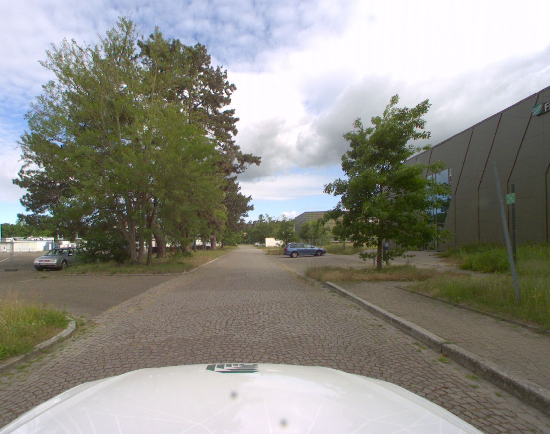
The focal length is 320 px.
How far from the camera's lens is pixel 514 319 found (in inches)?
233

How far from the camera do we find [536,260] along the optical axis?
14.5 meters

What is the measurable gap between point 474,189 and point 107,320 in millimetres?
28961

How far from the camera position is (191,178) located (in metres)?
16.1

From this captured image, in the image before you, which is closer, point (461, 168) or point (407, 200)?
point (407, 200)

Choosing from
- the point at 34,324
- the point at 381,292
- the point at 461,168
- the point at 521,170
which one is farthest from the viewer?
the point at 461,168

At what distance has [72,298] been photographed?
890 centimetres

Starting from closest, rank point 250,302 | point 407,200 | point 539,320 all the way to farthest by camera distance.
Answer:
point 539,320
point 250,302
point 407,200

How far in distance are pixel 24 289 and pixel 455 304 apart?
1345 centimetres

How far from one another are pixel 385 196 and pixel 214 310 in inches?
360

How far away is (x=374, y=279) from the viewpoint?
11847mm

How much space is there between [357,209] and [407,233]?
247cm

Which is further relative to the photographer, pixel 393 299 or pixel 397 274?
pixel 397 274

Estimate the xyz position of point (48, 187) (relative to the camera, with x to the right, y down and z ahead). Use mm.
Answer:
(-16848, -2264, 21656)

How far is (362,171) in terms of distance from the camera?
1375 cm

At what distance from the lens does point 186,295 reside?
9180 millimetres

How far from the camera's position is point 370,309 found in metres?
7.54

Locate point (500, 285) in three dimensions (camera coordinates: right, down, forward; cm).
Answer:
(456, 143, 725)

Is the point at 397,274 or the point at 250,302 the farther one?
the point at 397,274

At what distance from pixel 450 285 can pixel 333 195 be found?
7052 mm

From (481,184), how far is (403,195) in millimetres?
15753

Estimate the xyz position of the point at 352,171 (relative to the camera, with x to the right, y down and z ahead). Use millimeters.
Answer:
(3004, -1798, 13742)

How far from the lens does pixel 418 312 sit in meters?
6.81
